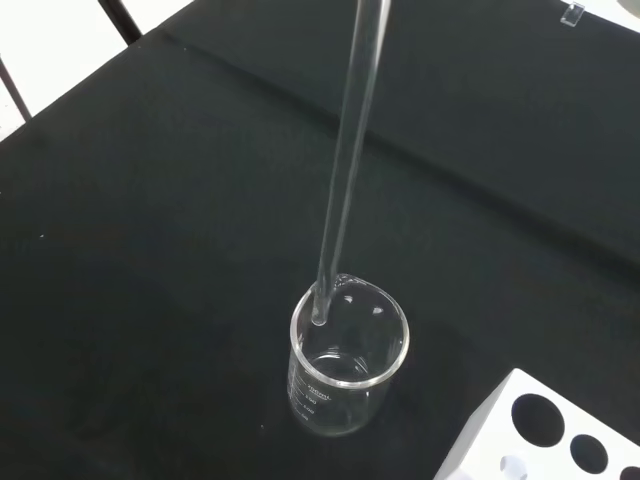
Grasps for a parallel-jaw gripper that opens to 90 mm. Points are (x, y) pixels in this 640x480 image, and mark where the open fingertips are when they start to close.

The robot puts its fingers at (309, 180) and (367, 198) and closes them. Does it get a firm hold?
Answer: Yes

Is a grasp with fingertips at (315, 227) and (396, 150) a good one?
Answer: Yes

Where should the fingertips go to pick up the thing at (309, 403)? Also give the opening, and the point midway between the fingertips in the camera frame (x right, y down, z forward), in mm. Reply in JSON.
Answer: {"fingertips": [[371, 212], [390, 129]], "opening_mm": 46, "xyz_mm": [23, -29, 244]}

